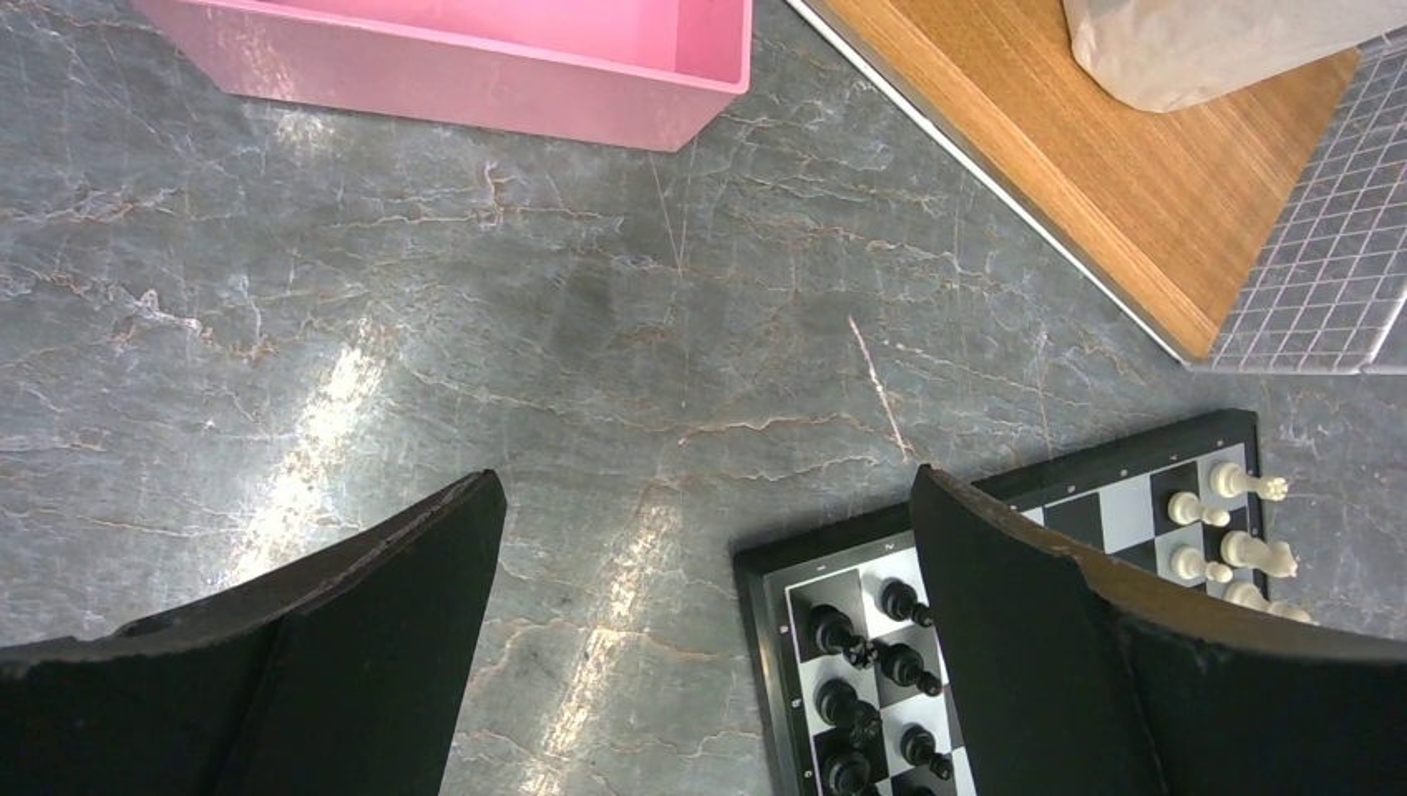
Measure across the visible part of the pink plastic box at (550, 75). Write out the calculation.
Physical size ~ 15.7 cm
Edge pixels: (206, 75), (749, 75)
Apparent size = 749 - 206 = 543 px
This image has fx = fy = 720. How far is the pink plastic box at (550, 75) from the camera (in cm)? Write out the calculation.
Depth = focal length * physical size / apparent size = 720 * 15.7 / 543 = 20.8 cm
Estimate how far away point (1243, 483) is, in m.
0.346
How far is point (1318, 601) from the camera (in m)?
0.412
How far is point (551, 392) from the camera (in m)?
0.262
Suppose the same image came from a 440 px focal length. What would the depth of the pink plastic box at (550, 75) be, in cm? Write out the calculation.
Depth = focal length * physical size / apparent size = 440 * 15.7 / 543 = 12.7 cm
